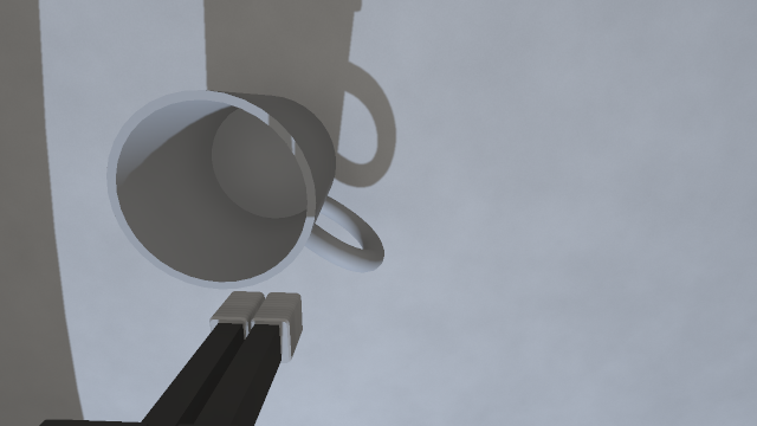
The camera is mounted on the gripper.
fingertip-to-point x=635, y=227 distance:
0.222m
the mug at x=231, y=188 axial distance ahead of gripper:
0.101m
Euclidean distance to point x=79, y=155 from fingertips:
0.171m
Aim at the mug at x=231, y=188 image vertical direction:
Up
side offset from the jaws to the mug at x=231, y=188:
Left by 0.052m
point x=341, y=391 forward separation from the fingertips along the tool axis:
0.109m
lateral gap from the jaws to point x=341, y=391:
Right by 0.005m
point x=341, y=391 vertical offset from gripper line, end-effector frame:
Down by 0.132m
